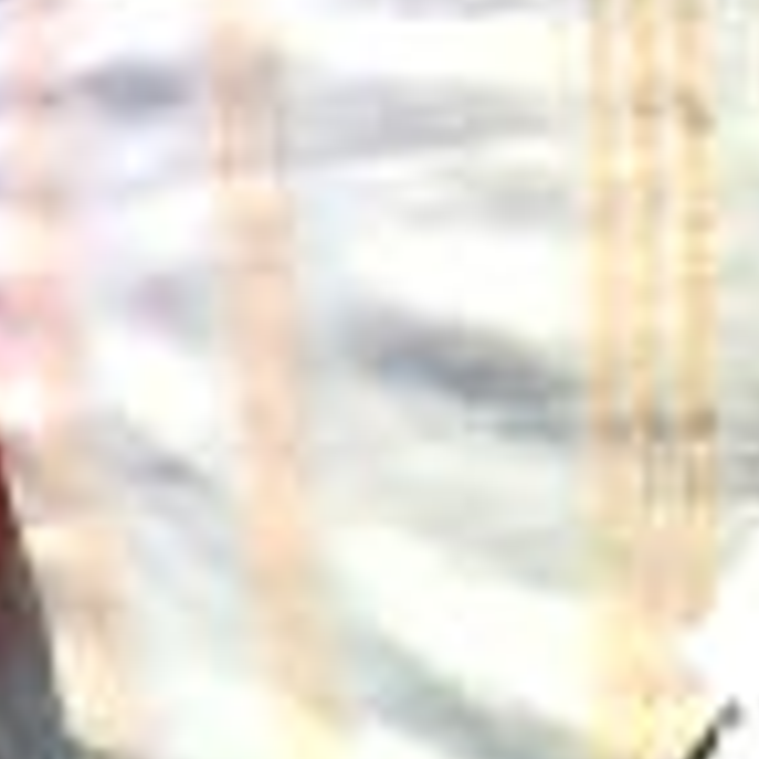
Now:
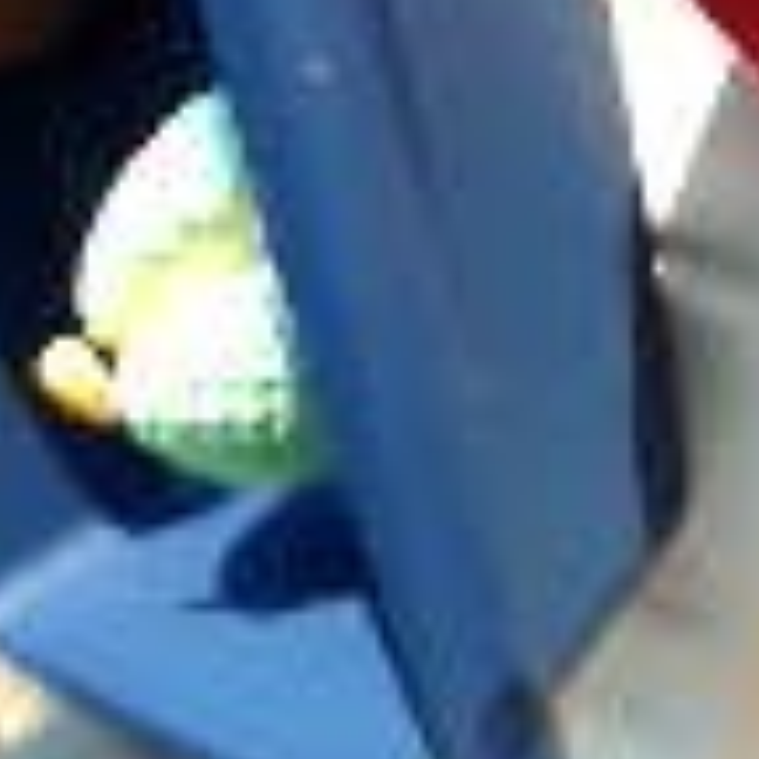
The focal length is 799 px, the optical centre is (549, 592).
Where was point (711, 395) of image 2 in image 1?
out of view
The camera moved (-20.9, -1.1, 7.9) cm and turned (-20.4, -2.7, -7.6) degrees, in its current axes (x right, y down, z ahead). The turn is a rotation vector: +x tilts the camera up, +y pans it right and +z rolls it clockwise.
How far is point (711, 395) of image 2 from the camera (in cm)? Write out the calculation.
Same point in image 1: out of view, so can't triangulate
Depth ≈ 16.2 cm
